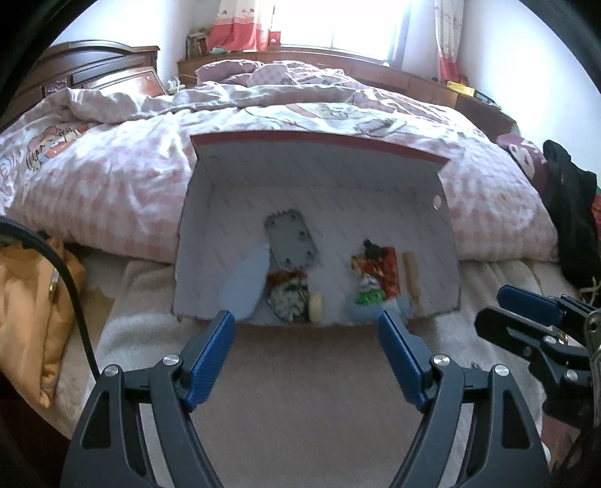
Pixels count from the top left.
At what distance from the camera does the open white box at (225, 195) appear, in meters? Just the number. 0.260
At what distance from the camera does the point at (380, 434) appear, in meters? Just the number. 0.148
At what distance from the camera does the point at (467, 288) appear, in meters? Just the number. 0.266
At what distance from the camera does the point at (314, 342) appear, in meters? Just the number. 0.211
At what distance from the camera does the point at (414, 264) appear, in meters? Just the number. 0.249
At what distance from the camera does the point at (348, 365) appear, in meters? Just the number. 0.196
